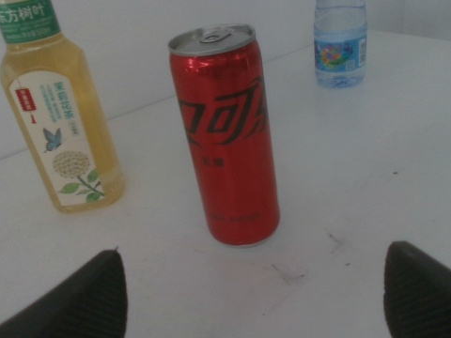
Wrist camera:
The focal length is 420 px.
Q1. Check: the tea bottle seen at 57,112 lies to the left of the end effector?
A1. Yes.

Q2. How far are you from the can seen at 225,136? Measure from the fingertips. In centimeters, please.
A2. Approx. 15 centimeters.

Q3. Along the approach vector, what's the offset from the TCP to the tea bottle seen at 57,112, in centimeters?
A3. Approx. 22 centimeters.

